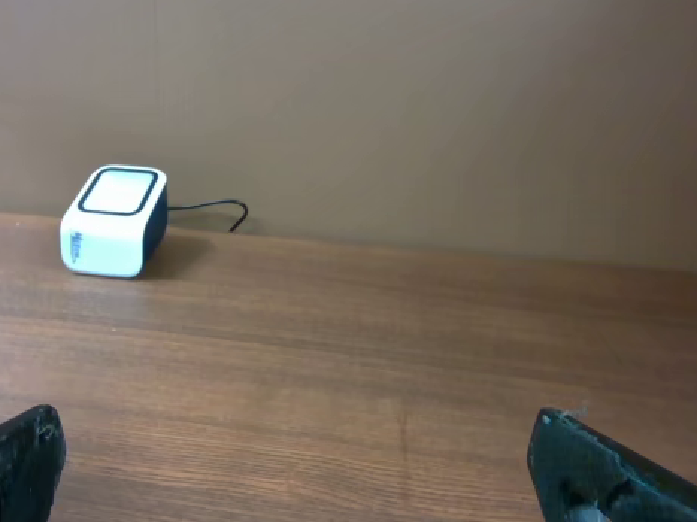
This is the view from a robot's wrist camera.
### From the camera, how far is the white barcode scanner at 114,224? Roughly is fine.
49 centimeters

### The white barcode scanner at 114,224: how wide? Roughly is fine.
11 centimeters

